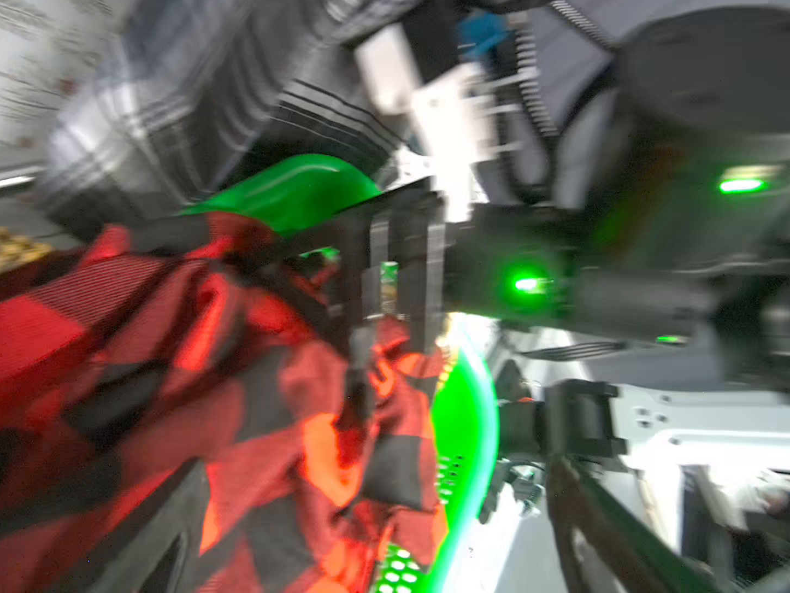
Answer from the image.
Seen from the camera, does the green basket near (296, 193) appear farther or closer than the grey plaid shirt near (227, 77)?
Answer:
farther
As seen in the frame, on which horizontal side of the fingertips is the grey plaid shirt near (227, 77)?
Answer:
left
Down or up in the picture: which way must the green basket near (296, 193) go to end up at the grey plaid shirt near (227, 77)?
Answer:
up
